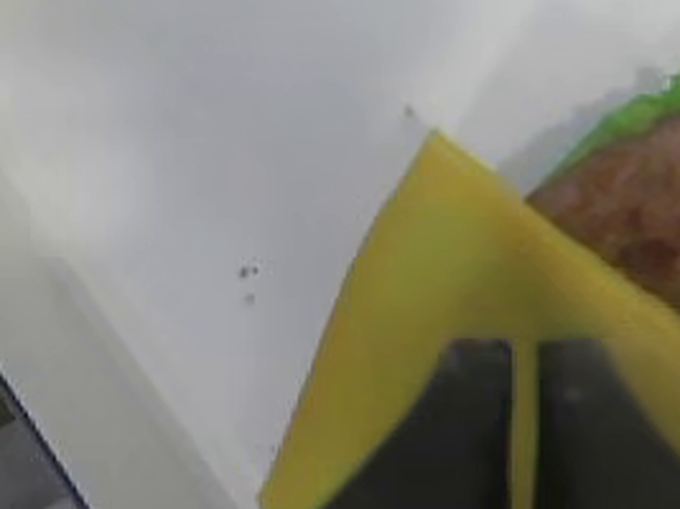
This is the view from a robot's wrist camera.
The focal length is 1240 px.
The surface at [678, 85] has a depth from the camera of 21.6 centimetres.
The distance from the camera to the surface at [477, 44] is 25.9 centimetres.
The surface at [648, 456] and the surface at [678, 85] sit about 13.8 centimetres from each other.
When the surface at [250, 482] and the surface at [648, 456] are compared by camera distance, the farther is the surface at [250, 482].
